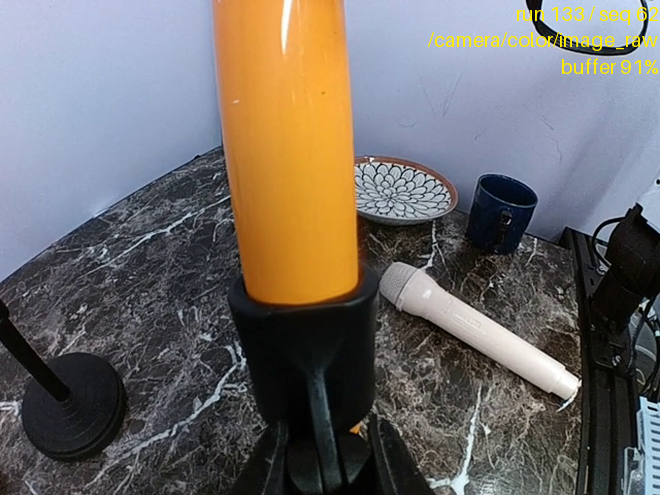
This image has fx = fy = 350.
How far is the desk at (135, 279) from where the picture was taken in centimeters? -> About 38.8 cm
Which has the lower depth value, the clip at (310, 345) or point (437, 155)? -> The clip at (310, 345)
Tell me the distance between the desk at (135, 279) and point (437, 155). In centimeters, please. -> About 52.2 cm
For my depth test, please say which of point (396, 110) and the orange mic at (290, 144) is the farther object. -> Point (396, 110)
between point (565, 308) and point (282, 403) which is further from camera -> Point (565, 308)
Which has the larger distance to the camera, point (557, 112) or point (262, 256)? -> Point (557, 112)
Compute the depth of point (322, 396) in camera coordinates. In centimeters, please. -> About 7.9 cm
